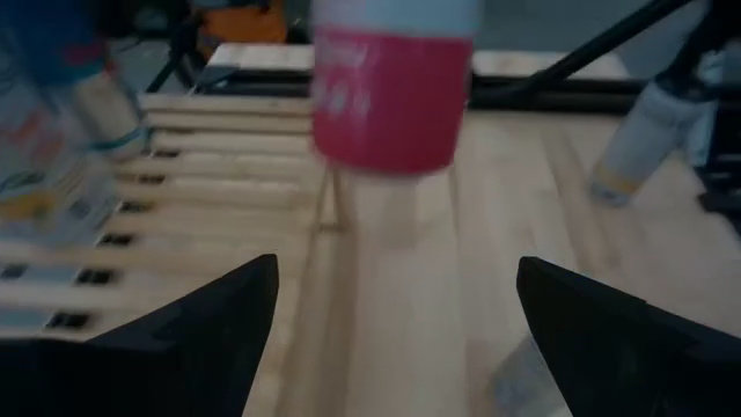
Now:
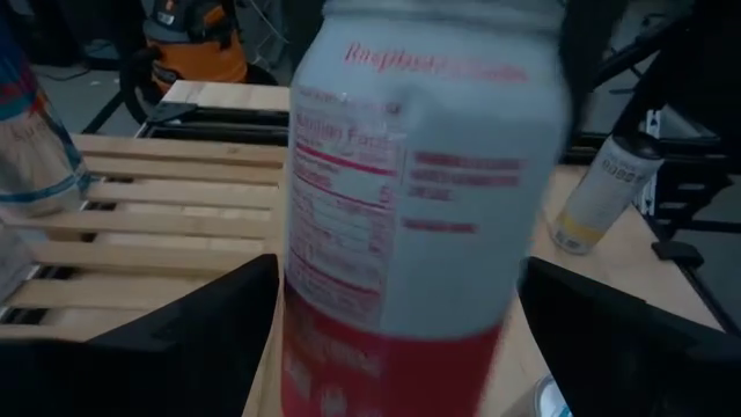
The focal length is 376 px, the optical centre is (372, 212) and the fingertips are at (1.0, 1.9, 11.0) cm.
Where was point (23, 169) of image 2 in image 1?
[101, 122]
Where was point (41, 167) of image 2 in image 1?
[114, 120]
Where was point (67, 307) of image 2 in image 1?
[145, 236]
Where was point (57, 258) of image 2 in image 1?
[135, 196]
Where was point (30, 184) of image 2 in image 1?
[108, 134]
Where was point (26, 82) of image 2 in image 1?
[99, 45]
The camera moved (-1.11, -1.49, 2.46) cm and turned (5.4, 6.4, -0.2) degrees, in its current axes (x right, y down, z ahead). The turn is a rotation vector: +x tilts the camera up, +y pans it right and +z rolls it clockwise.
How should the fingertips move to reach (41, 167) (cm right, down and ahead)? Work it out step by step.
Match in image 1: (114, 120)
Lens distortion: small
With the camera's turn undone = (114, 120) rotated by (-5.4, -6.4, 0.2) degrees = (53, 149)
Disparity in y = 149 - 167 = -18 px
Pixels from centre = 149 - 212 = -63 px
Depth = (focal length × move down - pixels from centre × move ahead) / disparity = (376 × (-1.49) - (-63) × 2.46) / (-18) = (-560.24 - (-154.98)) / (-18) = -405.26 / (-18) = 22.5 cm
Right of the camera ≈ -20.1 cm
Down from the camera ≈ -2.7 cm
From the fingertips = (right, down, depth) - fingertips = (-20.1, -2.7, 22.5) - (1.0, 1.9, 11.0) = (-21.1, -4.6, 11.5) cm
If I closed now, would that point be between the fingertips? no
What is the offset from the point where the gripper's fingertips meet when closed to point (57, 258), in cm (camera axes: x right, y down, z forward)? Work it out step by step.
Match in image 1: (135, 196)
Lens distortion: small
With the camera's turn undone = (135, 196) rotated by (-5.4, -6.4, 0.2) degrees = (71, 231)
Disparity in y = 231 - 258 = -27 px
Pixels from centre = 231 - 212 = 19 px
Depth = (focal length × move down - pixels from centre × move ahead) / disparity = (376 × (-1.49) - 19 × 2.46) / (-27) = (-560.24 - 46.74) / (-27) = -606.98 / (-27) = 22.5 cm
Right of the camera ≈ -19.2 cm
Down from the camera ≈ 2.8 cm
From the fingertips = (right, down, depth) - fingertips = (-19.2, 2.8, 22.5) - (1.0, 1.9, 11.0) = (-20.2, 0.9, 11.5) cm
If I closed now, would that point be between the fingertips? no
